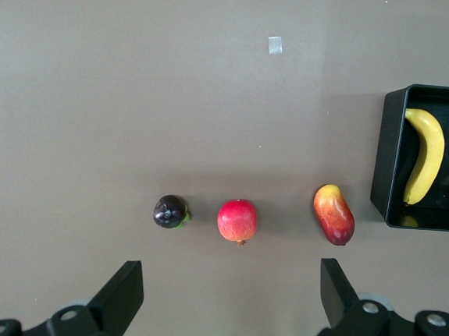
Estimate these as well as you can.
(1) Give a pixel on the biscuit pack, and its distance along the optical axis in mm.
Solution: Not visible.
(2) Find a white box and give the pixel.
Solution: Not visible.
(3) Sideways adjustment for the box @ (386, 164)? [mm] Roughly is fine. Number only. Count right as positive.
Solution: +245
